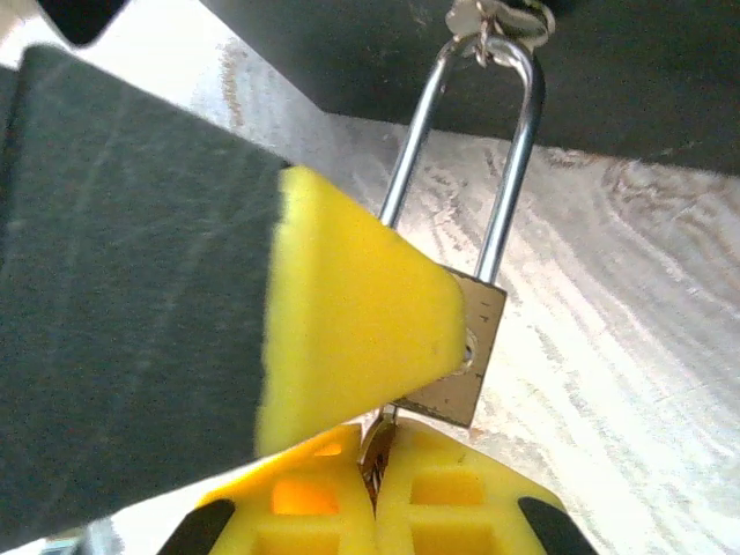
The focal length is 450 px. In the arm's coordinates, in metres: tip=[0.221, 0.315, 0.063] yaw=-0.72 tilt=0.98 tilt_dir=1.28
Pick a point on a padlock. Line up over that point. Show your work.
Padlock: pixel (448, 399)
Spot straight below the gripper: (376, 448)
Error right in the image ~ 0.020 m
Error up in the image ~ 0.007 m
Image right, in the arm's axes = (cos(yaw), sin(yaw)) = (cos(-0.72), sin(-0.72)) = (0.752, -0.659)
Image up, in the arm's axes = (-sin(yaw), cos(yaw)) = (0.659, 0.752)
Move = error right * image right + error up * image up = 0.020 * (0.752, -0.659) + 0.007 * (0.659, 0.752) = (0.020, -0.008) m
Goal = tip + move = (0.221, 0.315) + (0.020, -0.008) = (0.241, 0.307) m
Length of the move = sqrt(0.020**2 + (-0.008)**2) = 0.022 m
Lined up to begin with (within 0.02 m)? 0.022 >= 0.02, so no
